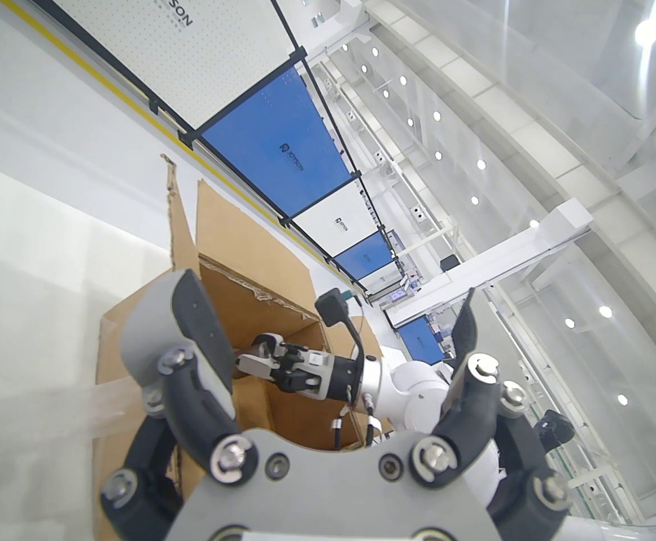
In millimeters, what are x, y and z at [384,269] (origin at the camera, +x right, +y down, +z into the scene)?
(1127, -22, 5370)

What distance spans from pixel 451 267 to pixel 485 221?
4.831 ft

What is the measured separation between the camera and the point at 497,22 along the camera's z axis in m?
4.490

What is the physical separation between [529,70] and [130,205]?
6515 mm

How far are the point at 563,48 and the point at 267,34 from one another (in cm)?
494.3

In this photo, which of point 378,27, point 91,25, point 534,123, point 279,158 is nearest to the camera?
point 91,25

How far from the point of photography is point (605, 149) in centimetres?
410.1

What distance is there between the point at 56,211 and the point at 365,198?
3.423 m

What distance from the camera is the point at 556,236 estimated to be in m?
4.710

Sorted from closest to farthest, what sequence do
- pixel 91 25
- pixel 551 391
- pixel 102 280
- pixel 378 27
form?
1. pixel 102 280
2. pixel 91 25
3. pixel 551 391
4. pixel 378 27

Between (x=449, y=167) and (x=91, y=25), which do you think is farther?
(x=449, y=167)

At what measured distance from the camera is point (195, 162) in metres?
2.223

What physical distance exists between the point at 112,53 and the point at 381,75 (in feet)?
24.676

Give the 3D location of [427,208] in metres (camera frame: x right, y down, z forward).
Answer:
(2.709, -1.699, 7.324)

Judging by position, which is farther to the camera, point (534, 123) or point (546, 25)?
point (534, 123)

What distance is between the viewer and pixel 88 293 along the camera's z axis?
1.079ft

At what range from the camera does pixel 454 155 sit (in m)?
6.499

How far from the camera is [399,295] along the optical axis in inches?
250.79

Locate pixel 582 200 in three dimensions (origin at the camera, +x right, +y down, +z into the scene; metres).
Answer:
(4.455, -1.234, 4.384)

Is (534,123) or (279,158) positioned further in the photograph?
(534,123)

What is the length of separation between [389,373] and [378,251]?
14.561ft

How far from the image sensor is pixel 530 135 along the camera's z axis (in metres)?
4.925

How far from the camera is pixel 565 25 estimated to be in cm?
353.3
